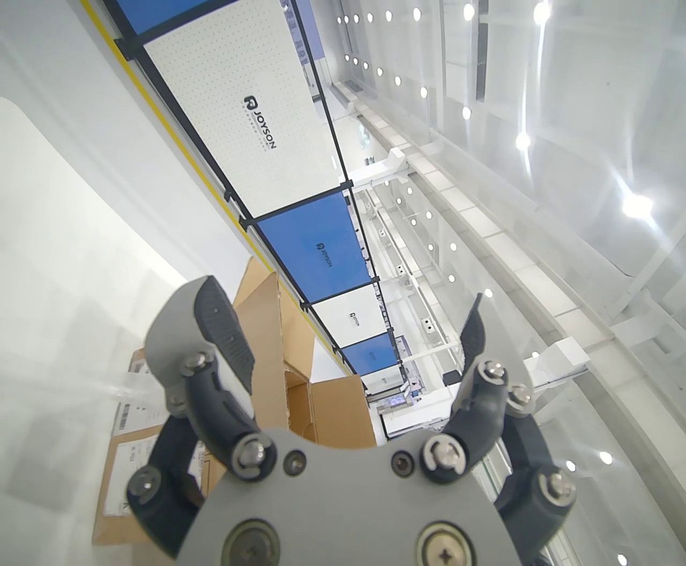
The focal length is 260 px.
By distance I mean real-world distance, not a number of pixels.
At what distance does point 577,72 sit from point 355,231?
786.7cm

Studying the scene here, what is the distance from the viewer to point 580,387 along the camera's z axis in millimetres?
6856

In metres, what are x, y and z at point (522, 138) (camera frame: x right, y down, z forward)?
(5.455, -4.588, 7.811)

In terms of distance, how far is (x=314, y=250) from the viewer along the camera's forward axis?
119.96 inches

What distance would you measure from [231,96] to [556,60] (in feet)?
28.85

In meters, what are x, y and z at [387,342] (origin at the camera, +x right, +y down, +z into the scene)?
(0.732, 1.126, 4.889)

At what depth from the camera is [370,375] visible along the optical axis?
590.9cm

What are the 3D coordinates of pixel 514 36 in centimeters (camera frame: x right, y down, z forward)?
(478.4, -717.7, 675.0)

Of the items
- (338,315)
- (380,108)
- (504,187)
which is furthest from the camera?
(380,108)

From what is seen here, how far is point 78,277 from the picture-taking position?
0.33 m

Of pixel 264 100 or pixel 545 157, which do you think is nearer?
pixel 264 100

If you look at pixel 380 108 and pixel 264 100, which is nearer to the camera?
pixel 264 100

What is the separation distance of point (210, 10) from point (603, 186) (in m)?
9.03

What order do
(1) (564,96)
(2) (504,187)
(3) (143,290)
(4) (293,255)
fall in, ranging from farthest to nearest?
(2) (504,187), (1) (564,96), (4) (293,255), (3) (143,290)

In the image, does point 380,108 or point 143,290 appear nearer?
point 143,290

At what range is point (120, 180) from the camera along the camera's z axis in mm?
1262

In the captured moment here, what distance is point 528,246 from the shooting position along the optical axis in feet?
29.28

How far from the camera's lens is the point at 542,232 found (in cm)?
830.7

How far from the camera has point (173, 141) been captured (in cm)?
183.3

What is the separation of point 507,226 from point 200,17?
34.393 ft

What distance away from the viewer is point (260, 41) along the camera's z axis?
1659 mm

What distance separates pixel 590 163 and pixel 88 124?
9.62 m

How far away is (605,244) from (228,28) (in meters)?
9.54
